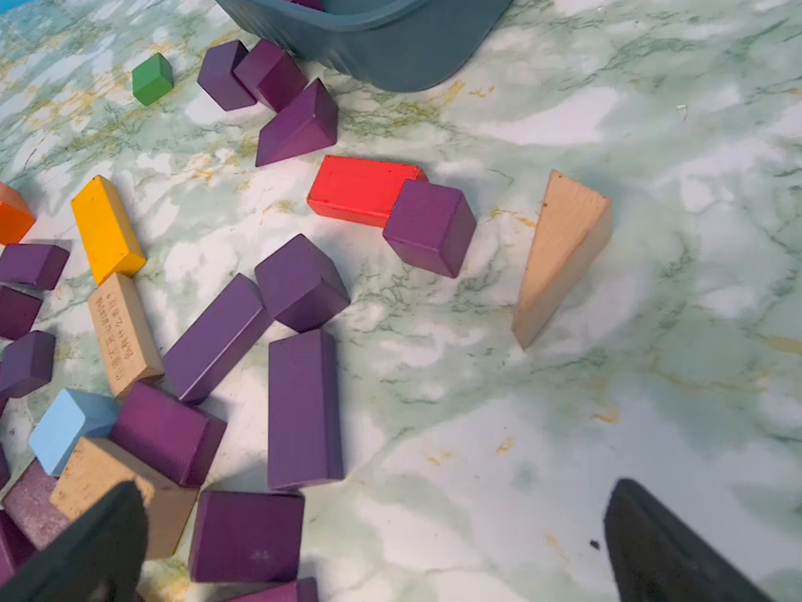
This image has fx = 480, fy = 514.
> Along the gripper's pointing direction, would the red block at <357, 187> lie beyond a 0.073m advance? Return a boolean.
True
> Is the tan block at <130, 350> left or right of the gripper, and by how much in meters?
Left 0.130m
> How far must the end effector move forward until its tips are level with the purple brick at <233, 320> in meters?
0.136m
> Check: the purple brick at <233, 320> lies to the left of the end effector? Return a boolean.
True
> Looking at this photo, what's the depth of the tan block at <130, 350> in meters?
0.261m
> what sideways move puts the gripper in line with the red block at <357, 187> in meters?
Left 0.004m
